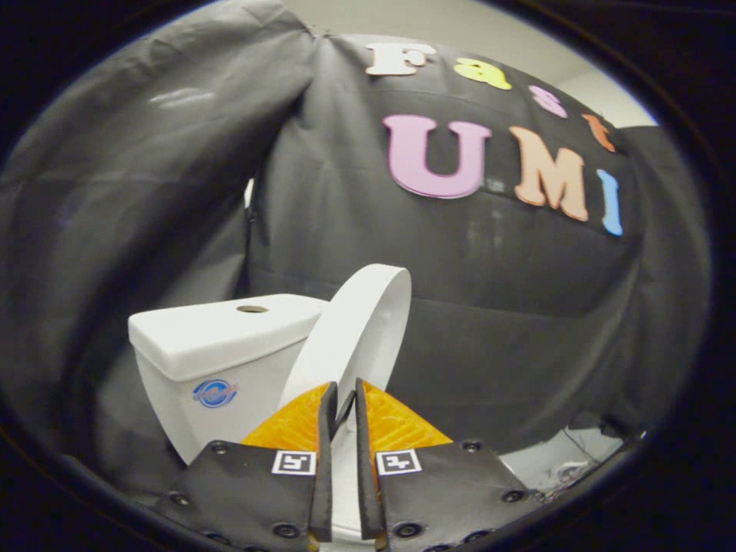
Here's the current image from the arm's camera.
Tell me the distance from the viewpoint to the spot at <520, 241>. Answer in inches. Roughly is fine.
24 in.
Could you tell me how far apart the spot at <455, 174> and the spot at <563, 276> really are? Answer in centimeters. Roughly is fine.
49 cm.
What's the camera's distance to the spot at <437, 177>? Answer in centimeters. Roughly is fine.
61 cm.
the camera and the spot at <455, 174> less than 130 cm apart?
Yes.
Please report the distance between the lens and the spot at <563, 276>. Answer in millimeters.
613 mm.
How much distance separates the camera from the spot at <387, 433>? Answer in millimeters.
80 mm.
